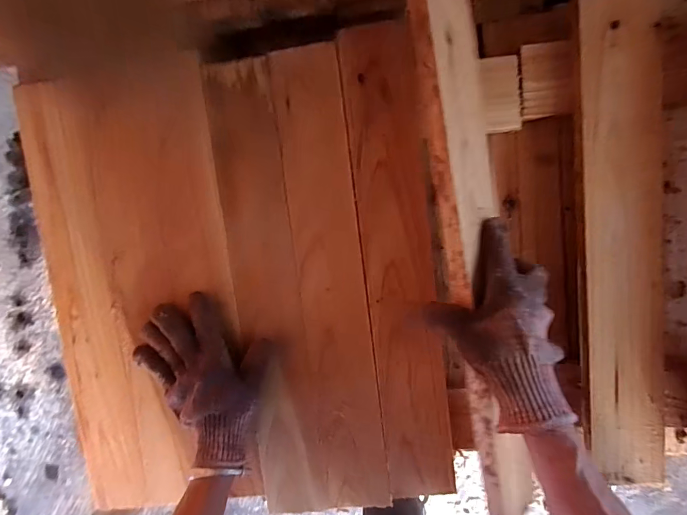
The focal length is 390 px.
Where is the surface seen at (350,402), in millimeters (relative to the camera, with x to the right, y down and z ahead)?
(7, 161, 421)

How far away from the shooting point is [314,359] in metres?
0.416

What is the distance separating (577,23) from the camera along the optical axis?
39.5 centimetres

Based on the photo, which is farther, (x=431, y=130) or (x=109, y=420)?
(x=109, y=420)

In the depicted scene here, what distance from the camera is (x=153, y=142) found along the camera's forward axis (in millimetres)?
426

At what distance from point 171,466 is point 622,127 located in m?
0.610

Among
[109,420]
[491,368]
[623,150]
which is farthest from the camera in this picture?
[109,420]

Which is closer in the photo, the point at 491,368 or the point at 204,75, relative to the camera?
the point at 491,368

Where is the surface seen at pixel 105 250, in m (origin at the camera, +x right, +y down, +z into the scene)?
(-0.269, -0.008, 0.431)

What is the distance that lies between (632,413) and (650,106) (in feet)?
1.000

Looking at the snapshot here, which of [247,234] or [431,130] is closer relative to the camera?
[431,130]

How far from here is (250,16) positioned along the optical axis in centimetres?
38.1

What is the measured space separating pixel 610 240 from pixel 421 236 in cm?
18.6

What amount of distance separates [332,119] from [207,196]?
0.156 m

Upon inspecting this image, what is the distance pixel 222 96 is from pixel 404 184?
0.695 feet

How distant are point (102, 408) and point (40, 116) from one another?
13.23 inches

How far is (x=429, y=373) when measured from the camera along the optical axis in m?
0.412

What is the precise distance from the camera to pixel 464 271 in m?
0.340

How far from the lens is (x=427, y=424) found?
415mm

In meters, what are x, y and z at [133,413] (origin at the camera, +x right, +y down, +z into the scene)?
(-0.245, 0.182, 0.436)

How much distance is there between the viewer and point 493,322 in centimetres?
31.4

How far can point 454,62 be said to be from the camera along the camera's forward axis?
1.141ft

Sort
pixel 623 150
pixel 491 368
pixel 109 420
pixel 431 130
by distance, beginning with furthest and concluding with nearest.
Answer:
pixel 109 420 → pixel 623 150 → pixel 431 130 → pixel 491 368
